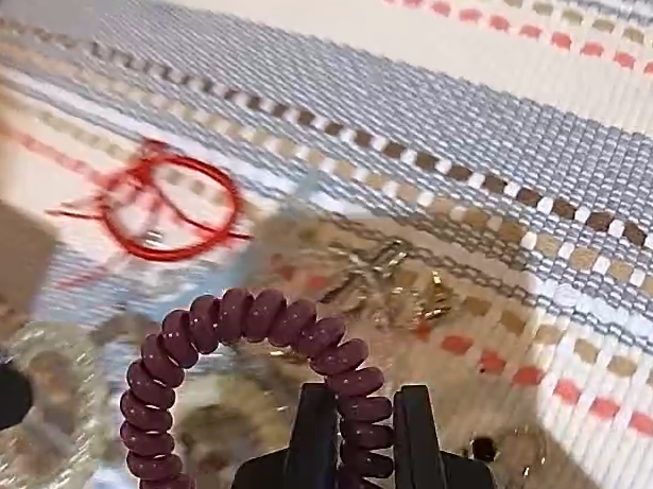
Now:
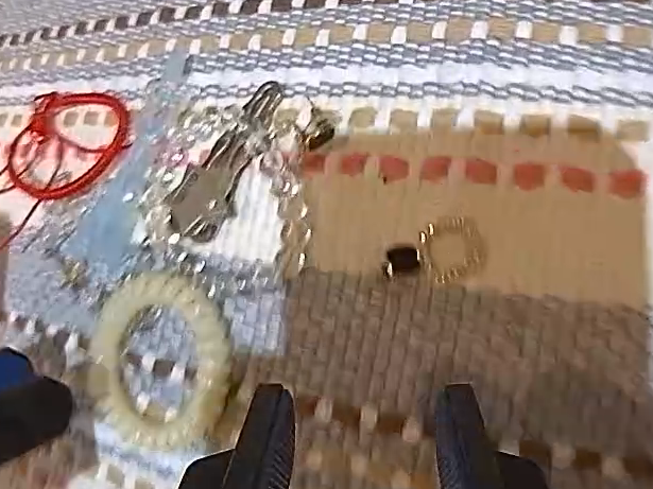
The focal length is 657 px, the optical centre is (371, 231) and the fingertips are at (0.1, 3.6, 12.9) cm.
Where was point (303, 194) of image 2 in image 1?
[403, 357]
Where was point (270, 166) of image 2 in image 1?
[378, 318]
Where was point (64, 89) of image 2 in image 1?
[175, 144]
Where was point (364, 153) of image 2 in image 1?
[469, 339]
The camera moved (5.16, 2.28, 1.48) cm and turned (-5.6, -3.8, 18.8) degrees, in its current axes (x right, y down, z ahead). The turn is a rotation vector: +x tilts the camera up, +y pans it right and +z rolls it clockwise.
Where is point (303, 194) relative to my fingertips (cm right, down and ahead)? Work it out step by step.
Match in image 1: (403, 357)
Lens distortion: small
Without the rotation = (403, 357) rotated by (5.6, 3.8, -18.8) degrees = (474, 269)
Disparity in x = 474 - 303 = 171 px
Pixels from centre = 474 - 371 = 103 px
Depth = (focal length * move right - pixels from centre * move ahead) / disparity = (657 * 5.16 - 103 * 1.48) / 171 = (3390.12 - 152.44) / 171 = 3237.68 / 171 = 18.9 cm
Right of the camera = (x - centre x) * depth / focal length = (303 - 371) * 18.9 / 657 = -2.0 cm
Down from the camera = (y - centre y) * depth / focal length = (194 - 231) * 18.9 / 657 = -1.1 cm
From the fingertips = (right, down, depth) - fingertips = (-2.0, -1.1, 18.9) - (0.1, 3.6, 12.9) = (-2.1, -4.7, 6.0) cm
Would closing now pinch that exact spot? no
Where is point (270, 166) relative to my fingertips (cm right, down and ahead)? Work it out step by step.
Match in image 1: (378, 318)
Lens distortion: small
Without the rotation = (378, 318) rotated by (5.6, 3.8, -18.8) degrees = (438, 241)
Disparity in x = 438 - 270 = 168 px
Pixels from centre = 438 - 371 = 67 px
Depth = (focal length * move right - pixels from centre * move ahead) / disparity = (657 * 5.16 - 67 * 1.48) / 168 = (3390.12 - 99.16) / 168 = 3290.96 / 168 = 19.6 cm
Right of the camera = (x - centre x) * depth / focal length = (270 - 371) * 19.6 / 657 = -3.0 cm
Down from the camera = (y - centre y) * depth / focal length = (166 - 231) * 19.6 / 657 = -1.9 cm
From the fingertips = (right, down, depth) - fingertips = (-3.0, -1.9, 19.6) - (0.1, 3.6, 12.9) = (-3.1, -5.5, 6.7) cm
Would closing now pinch that exact spot? no
